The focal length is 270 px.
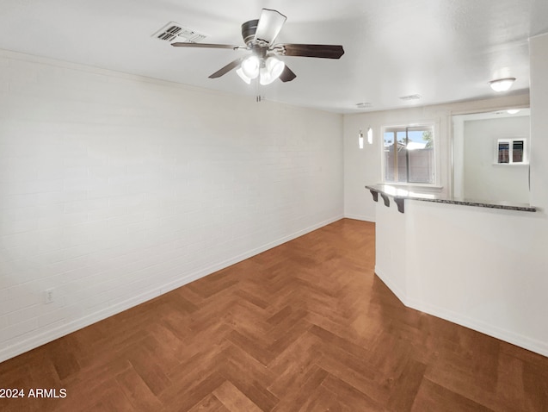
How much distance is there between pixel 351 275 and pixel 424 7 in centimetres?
290

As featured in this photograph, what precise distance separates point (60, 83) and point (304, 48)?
2.25 metres

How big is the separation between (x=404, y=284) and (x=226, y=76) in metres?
2.99

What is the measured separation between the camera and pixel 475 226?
2.39 meters

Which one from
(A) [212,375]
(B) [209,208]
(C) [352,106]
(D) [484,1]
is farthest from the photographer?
(C) [352,106]

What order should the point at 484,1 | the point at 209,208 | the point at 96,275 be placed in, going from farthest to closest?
the point at 209,208 → the point at 96,275 → the point at 484,1

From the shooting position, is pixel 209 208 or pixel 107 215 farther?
pixel 209 208

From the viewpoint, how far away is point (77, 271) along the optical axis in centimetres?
262

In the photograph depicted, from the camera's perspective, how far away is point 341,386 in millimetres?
1886

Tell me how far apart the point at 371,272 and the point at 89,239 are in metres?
3.34

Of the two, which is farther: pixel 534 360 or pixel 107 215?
pixel 107 215

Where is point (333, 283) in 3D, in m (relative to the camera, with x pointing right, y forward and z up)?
(0.75, 3.41, -0.97)

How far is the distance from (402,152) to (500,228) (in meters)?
4.15

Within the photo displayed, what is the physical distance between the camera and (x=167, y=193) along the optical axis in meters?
3.26

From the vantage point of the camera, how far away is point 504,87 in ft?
11.0

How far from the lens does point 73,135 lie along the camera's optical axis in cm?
251

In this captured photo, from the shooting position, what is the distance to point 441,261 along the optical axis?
8.58ft

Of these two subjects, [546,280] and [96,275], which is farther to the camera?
[96,275]

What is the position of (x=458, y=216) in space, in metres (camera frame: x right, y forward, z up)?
(1.69, 2.48, -0.10)

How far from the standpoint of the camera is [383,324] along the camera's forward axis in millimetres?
2564

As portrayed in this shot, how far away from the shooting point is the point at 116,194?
2.84m

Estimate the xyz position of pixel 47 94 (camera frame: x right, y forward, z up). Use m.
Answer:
(-1.96, 2.35, 0.97)

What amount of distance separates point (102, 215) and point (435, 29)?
331 cm
